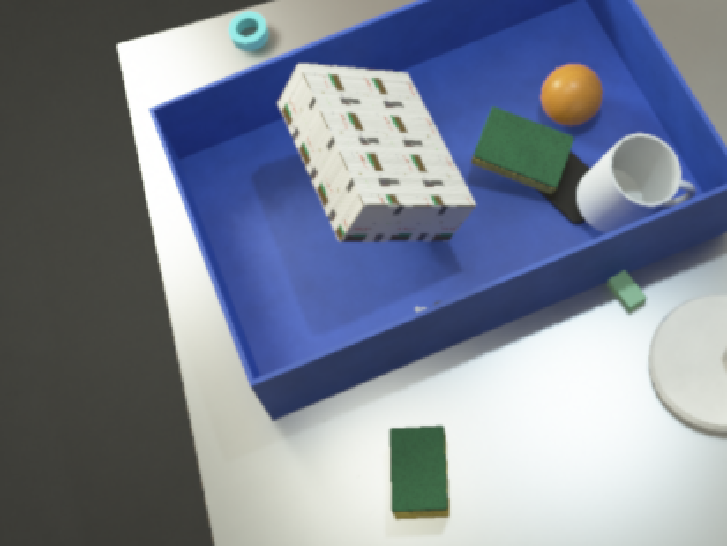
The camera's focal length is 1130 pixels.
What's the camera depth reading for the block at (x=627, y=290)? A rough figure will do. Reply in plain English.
That's 1.3 m.
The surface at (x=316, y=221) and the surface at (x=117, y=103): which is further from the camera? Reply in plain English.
My answer is the surface at (x=117, y=103).
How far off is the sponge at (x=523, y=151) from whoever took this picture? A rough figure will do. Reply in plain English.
1.4 m.
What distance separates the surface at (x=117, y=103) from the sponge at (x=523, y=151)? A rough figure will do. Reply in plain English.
1.2 m or so.
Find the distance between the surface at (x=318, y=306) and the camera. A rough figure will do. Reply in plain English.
1.4 m.
